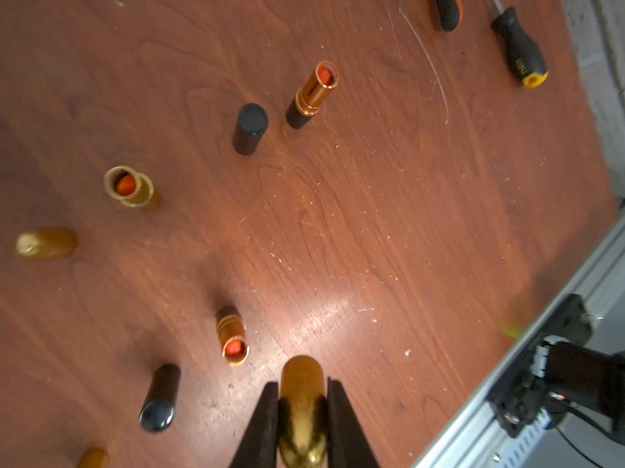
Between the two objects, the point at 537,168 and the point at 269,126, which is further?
the point at 537,168

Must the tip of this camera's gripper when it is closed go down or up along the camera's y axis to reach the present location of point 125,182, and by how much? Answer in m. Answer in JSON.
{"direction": "up", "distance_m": 0.080}

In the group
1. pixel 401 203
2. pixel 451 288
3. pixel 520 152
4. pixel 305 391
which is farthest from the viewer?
pixel 520 152

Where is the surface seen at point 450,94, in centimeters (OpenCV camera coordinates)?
(15.6, -14.8, 30.6)

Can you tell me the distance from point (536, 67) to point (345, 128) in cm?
25.7

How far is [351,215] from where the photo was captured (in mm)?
260

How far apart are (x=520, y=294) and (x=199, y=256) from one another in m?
0.405

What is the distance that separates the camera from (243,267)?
0.221 m

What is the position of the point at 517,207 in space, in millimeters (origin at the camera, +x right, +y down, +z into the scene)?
(271, -33, 356)

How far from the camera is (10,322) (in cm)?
16.5

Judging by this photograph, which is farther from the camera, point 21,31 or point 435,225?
point 435,225

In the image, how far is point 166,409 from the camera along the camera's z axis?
159 mm

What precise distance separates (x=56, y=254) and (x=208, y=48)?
0.175 metres

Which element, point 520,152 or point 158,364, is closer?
point 158,364

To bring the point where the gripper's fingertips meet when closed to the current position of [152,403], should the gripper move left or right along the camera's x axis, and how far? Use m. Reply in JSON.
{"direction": "left", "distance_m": 0.097}

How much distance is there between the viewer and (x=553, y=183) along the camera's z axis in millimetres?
385

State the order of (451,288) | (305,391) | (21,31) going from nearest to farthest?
(305,391) < (21,31) < (451,288)

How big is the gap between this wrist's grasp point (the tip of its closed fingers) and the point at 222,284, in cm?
14.1

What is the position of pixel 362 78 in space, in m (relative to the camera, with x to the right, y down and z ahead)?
(0.048, -0.141, 0.262)

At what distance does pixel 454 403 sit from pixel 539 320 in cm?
17.6

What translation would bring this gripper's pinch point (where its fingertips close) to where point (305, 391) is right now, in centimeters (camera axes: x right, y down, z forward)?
(0.0, -0.7, -1.3)

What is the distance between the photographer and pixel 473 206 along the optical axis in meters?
0.325

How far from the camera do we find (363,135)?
0.865 feet

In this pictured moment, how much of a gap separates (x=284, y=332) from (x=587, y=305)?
47.7cm

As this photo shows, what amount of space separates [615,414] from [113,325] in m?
0.474

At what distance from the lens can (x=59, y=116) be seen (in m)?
0.174

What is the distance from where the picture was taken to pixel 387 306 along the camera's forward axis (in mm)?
277
